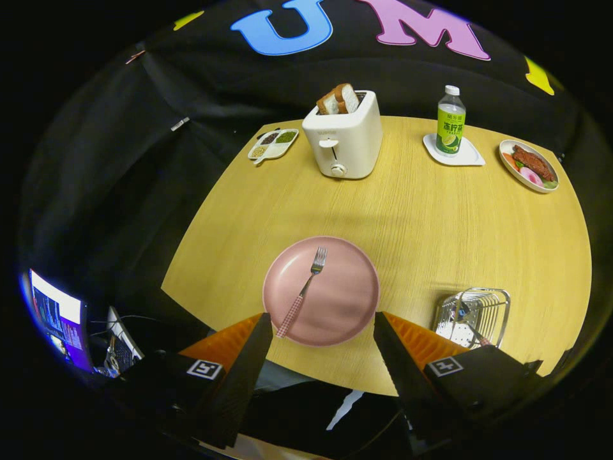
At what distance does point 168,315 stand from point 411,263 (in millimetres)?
1248

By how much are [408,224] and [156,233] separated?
42.50 inches

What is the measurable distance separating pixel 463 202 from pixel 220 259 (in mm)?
539

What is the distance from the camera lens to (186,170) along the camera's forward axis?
95.5cm

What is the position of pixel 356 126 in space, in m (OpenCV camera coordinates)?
(0.081, -0.205, 0.313)

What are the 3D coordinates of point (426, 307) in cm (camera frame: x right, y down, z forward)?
(17.7, 13.2, 25.4)

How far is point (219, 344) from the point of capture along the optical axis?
0.093m

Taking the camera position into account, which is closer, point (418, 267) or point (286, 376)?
point (418, 267)

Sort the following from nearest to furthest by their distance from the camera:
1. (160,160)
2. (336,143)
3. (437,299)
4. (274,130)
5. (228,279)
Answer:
(437,299), (336,143), (228,279), (274,130), (160,160)

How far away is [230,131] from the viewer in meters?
0.946

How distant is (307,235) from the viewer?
405 mm

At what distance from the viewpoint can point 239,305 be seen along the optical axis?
1.199 feet

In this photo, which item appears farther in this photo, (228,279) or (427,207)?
(228,279)

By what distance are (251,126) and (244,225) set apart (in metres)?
0.706

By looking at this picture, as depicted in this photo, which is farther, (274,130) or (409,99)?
(274,130)

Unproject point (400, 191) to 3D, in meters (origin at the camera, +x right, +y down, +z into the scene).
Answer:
(0.189, -0.093, 0.392)

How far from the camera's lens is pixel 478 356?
0.051 m

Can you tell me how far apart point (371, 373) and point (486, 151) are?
650mm

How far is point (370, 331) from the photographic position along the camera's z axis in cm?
26.9

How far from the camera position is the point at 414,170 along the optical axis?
1.348 feet

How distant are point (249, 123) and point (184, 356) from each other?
1058 mm

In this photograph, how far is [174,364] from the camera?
6.0 cm

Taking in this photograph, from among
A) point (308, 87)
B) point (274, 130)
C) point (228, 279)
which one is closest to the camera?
point (228, 279)
